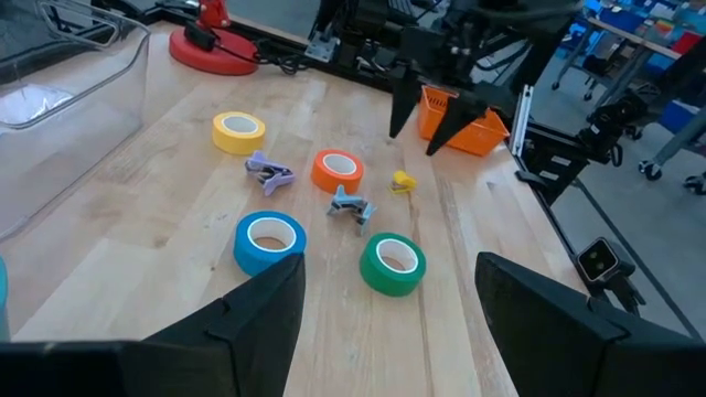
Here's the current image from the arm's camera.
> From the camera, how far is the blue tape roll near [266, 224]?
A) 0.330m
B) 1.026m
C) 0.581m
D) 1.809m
A
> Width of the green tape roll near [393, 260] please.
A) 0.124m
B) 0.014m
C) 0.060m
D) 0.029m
C
